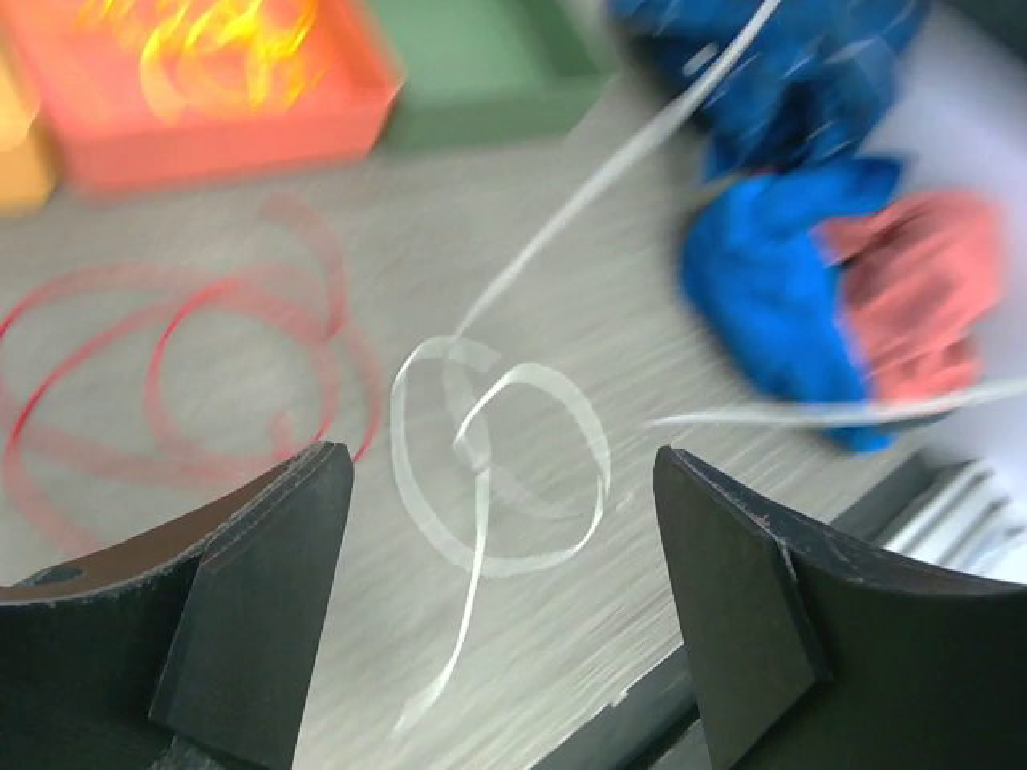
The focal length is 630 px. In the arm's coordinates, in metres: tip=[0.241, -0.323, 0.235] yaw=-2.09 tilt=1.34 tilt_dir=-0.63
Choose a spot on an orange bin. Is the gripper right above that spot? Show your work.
Orange bin: at (198, 135)
Spot straight below the gripper: (322, 582)
Offset right in the image ≈ -0.100 m
Offset up in the image ≈ 0.210 m
Image right, in the arm's axes = (cos(yaw), sin(yaw)) = (cos(-2.09), sin(-2.09)) = (-0.496, -0.868)
Image up, in the arm's axes = (-sin(yaw), cos(yaw)) = (0.868, -0.496)
Move = offset right · image right + offset up · image up = -0.100 · (-0.496, -0.868) + 0.210 · (0.868, -0.496) = (0.232, -0.017) m
Target = tip + move = (0.241, -0.323) + (0.232, -0.017) = (0.473, -0.340) m
Distance to move = √(0.232² + (-0.017)²) = 0.233 m
Lined up (within 0.02 m)? 0.233 ≥ 0.02, so no
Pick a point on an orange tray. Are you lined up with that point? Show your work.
Orange tray: at (119, 151)
Spot straight below the gripper: (322, 582)
Offset right in the image ≈ -0.132 m
Offset up in the image ≈ 0.192 m
Image right, in the arm's axes = (cos(yaw), sin(yaw)) = (cos(-2.09), sin(-2.09)) = (-0.496, -0.868)
Image up, in the arm's axes = (-sin(yaw), cos(yaw)) = (0.868, -0.496)
Move = offset right · image right + offset up · image up = -0.132 · (-0.496, -0.868) + 0.192 · (0.868, -0.496) = (0.232, 0.019) m
Target = tip + move = (0.241, -0.323) + (0.232, 0.019) = (0.473, -0.304) m
Distance to move = √(0.232² + 0.019²) = 0.233 m
Lined up (within 0.02 m)? 0.233 ≥ 0.02, so no
